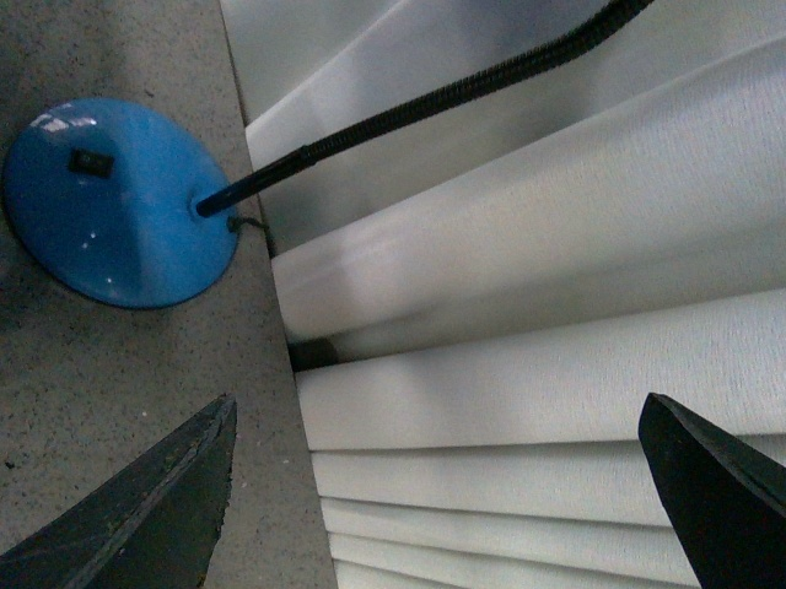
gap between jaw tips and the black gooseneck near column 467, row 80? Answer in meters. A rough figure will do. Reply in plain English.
Straight-line range from the fingertips to the black gooseneck near column 467, row 80: 0.15 meters.
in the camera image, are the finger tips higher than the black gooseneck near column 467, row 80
No.
